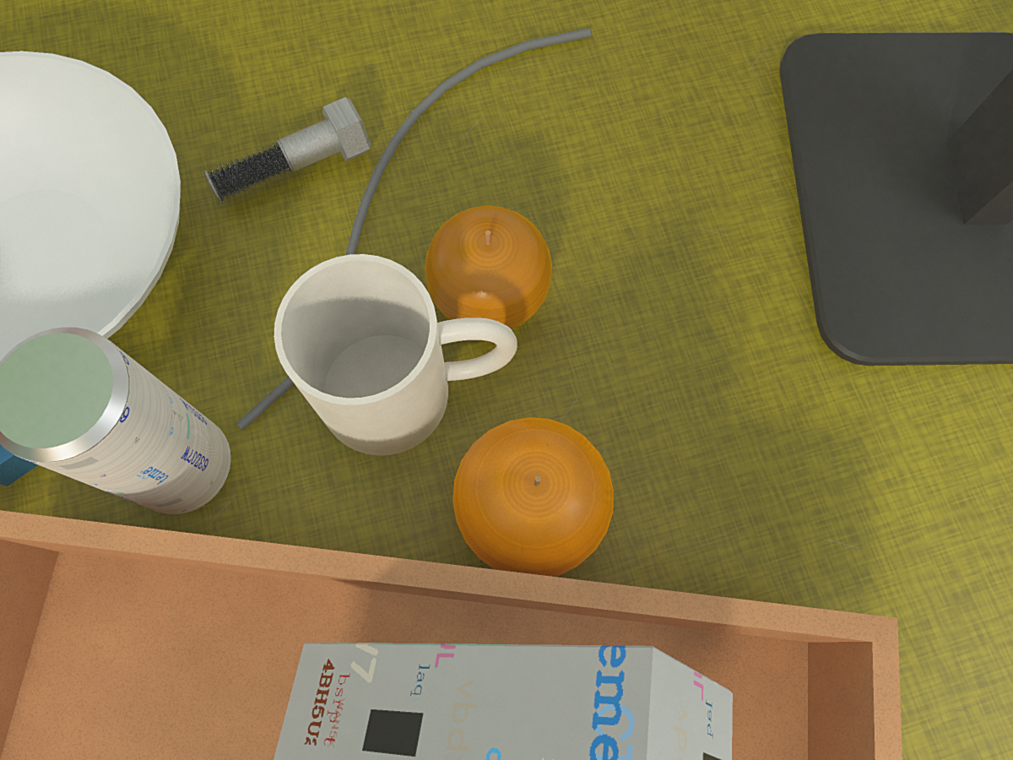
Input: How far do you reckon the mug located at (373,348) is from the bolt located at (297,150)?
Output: 123 millimetres
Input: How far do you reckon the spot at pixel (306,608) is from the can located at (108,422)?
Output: 151 millimetres
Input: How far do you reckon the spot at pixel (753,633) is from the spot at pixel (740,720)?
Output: 44 millimetres
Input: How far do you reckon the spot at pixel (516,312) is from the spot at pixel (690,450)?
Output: 120 millimetres
